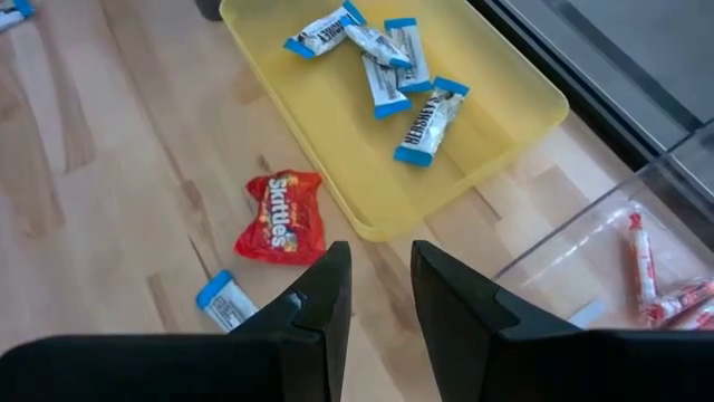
Moving straight along its axis, the tool tip reaches the level of the red packet after 17.0 cm.
